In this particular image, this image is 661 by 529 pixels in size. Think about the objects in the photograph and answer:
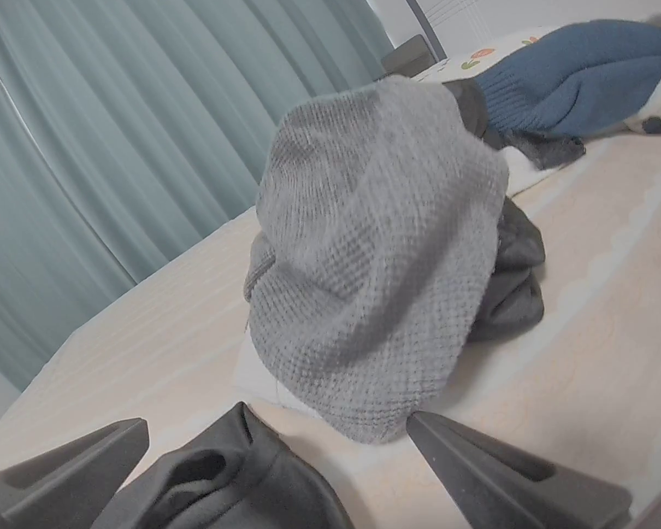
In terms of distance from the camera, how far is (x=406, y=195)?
0.320 ft

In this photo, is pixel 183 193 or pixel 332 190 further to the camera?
pixel 183 193

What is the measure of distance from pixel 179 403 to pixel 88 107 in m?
1.441

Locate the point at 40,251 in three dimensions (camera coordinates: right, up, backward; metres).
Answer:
(-1.519, 0.097, -1.003)

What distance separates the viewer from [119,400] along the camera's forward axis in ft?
0.753

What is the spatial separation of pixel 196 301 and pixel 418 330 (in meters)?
0.362

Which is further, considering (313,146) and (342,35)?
(342,35)

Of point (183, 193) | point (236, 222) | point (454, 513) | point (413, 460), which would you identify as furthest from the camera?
point (183, 193)

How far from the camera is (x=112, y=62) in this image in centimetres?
85.1

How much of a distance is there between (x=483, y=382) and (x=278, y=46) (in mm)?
1412

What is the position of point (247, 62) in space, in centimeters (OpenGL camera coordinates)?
(-31.7, 88.2, -103.8)

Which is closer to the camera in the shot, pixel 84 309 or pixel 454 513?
pixel 454 513

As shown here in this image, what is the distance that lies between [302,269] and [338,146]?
6.8 centimetres

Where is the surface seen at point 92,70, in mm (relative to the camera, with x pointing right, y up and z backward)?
(-1007, 912, -831)

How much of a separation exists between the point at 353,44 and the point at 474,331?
4.953 feet

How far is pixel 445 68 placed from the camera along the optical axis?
52.9cm

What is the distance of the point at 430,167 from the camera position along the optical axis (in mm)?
103

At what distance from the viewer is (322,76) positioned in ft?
3.863

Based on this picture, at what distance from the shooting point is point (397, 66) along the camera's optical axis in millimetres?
1112

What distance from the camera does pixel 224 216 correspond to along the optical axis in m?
1.224

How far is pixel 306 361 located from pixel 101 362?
19.09 inches

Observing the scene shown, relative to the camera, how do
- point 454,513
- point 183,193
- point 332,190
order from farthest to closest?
point 183,193, point 332,190, point 454,513

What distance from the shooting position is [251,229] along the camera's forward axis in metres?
0.595
